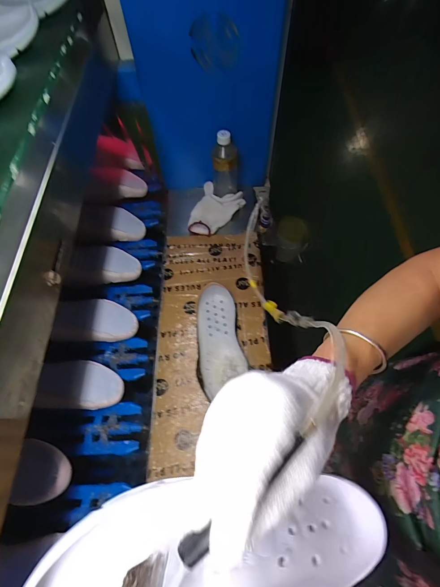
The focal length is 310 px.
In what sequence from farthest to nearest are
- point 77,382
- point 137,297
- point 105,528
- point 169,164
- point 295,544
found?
point 169,164 → point 137,297 → point 77,382 → point 295,544 → point 105,528

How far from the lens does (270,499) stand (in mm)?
185

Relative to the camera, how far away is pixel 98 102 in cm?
67.7

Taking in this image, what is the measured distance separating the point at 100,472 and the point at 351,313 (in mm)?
709

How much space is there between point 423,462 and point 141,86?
0.744 m

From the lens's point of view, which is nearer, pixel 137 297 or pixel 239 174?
pixel 137 297

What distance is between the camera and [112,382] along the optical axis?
627 millimetres

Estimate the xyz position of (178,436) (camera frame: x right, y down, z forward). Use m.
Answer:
(-0.075, 0.260, 0.565)

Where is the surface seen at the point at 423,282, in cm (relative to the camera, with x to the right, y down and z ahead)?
(20.5, -1.1, 31.5)

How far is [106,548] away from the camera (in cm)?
19.1

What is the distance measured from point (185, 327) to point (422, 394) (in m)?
0.444

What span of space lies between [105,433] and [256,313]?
386mm

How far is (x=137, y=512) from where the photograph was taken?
0.207 metres

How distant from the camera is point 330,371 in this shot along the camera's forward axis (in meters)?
0.261

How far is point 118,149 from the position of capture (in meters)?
0.823

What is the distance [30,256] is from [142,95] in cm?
45.4

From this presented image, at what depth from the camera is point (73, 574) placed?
0.576 ft

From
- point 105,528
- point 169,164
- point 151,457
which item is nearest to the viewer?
point 105,528

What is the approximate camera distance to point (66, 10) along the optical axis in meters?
0.526

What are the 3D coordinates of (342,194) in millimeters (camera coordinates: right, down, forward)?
(436, -350, 1102)

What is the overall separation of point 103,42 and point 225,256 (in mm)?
477

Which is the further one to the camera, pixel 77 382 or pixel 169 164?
pixel 169 164

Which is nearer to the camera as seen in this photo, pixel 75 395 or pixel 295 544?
pixel 295 544
